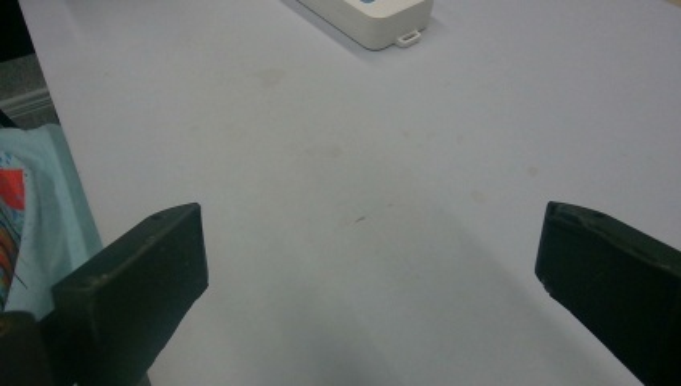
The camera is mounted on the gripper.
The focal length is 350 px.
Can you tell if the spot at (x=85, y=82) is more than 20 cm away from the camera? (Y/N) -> Y
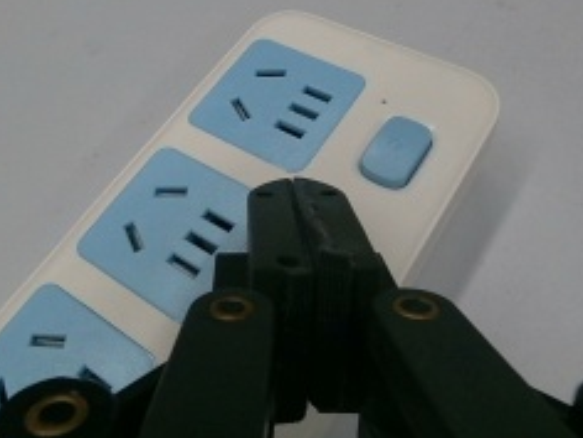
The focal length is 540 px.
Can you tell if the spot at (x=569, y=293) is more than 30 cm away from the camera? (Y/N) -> N
